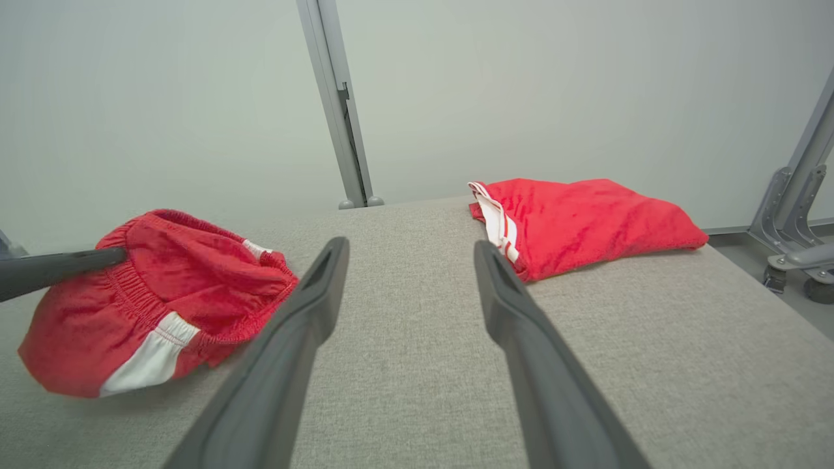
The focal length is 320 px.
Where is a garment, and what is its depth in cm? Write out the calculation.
Location: (563, 227)
Endpoints: (486, 232), (689, 218)
Apparent size = sqrt((689 - 486)**2 + (232 - 218)**2) = 203 px
Real size ~ 20.5 cm
Distance from the camera = focal length * real size / apparent size = 320 * 20.5 / 203 = 32.3 cm
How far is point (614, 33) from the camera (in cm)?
57.3
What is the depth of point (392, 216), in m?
0.429
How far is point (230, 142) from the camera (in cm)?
68.2
